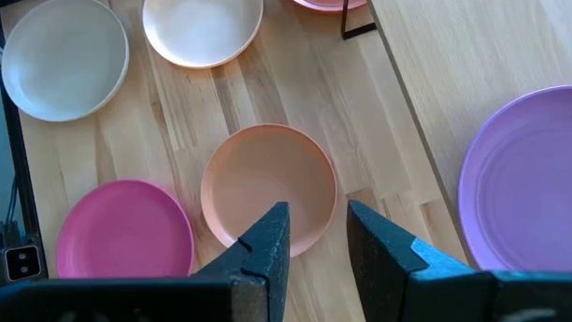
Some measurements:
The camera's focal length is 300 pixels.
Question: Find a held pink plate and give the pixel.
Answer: not in this picture

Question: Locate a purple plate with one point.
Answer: x=534, y=181

